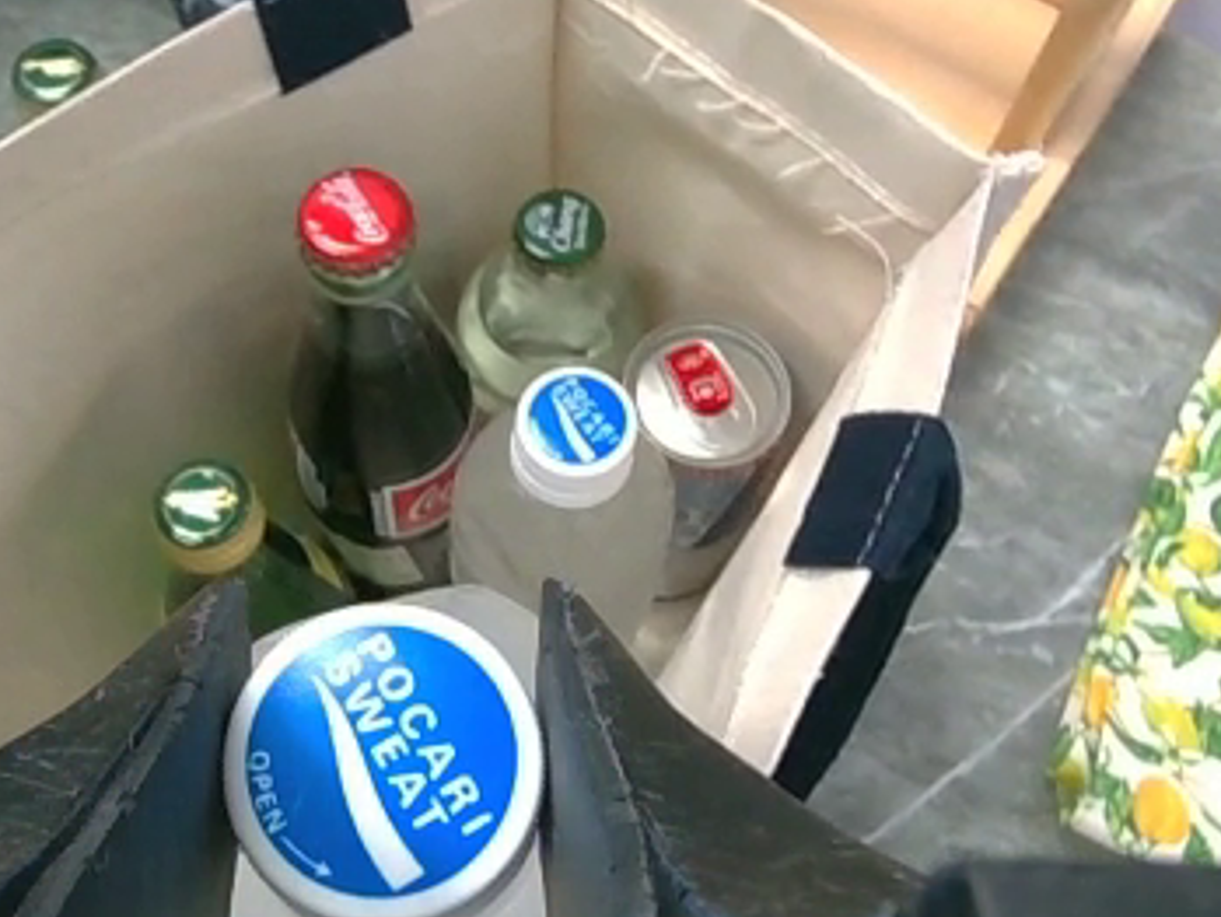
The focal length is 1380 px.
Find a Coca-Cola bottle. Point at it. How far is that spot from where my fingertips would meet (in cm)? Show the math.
Where the fingertips would meet: at (390, 621), depth ≈ 14.9 cm
Coca-Cola bottle: at (379, 390), depth ≈ 37.0 cm
Ahead = object depth - fingertip depth = 37.0 - 14.9 = 22.1 cm
Right of the fingertips ≈ -1.1 cm
Down from the fingertips ≈ -3.5 cm
Straight-line distance = sqrt(ahead^2 + right^2 + down^2) = sqrt(22.1^2 + (-1.1)^2 + (-3.5)^2) = 22.4 cm
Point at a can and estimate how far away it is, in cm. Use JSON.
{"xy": [711, 386], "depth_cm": 42.4}
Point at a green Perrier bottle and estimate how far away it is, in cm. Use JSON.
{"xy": [215, 526], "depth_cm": 35.2}
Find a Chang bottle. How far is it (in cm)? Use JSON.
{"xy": [547, 302], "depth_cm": 42.3}
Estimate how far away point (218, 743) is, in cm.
12.2
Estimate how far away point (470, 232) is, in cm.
44.6
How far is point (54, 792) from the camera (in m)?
0.089
